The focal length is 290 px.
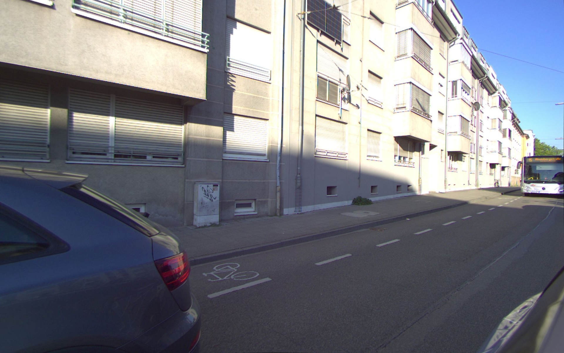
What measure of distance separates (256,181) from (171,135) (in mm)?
2800

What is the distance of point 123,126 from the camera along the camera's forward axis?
6.87 m

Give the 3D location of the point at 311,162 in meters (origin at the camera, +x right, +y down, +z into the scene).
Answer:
(1.19, -0.36, 10.55)

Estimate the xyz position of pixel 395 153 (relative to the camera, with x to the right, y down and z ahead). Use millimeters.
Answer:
(6354, -996, 15815)

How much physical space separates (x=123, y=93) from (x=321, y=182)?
7.09m

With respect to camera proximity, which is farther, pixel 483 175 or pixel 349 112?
pixel 483 175

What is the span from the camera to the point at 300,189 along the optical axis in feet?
33.1

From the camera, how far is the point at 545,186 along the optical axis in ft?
67.0

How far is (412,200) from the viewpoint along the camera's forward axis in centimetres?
1415

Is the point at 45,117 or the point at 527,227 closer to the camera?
the point at 45,117

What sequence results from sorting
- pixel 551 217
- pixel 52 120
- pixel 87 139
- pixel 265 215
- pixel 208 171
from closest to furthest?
pixel 52 120
pixel 87 139
pixel 208 171
pixel 265 215
pixel 551 217

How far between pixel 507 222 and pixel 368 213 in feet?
13.4

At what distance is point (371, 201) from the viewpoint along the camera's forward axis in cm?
1281

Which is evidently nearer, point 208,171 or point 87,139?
point 87,139

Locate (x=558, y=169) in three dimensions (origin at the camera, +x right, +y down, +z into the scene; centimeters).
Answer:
(2005, -27, 2084)

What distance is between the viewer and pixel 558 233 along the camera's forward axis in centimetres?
729

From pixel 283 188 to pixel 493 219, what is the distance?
23.5 ft

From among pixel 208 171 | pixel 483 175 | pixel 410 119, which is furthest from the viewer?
pixel 483 175

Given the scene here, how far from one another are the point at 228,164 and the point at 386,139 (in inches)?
381

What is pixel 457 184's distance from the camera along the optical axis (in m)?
25.2

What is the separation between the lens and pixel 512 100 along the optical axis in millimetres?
49856

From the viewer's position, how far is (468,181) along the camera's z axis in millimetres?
27780

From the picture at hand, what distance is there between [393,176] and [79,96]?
14.1 meters
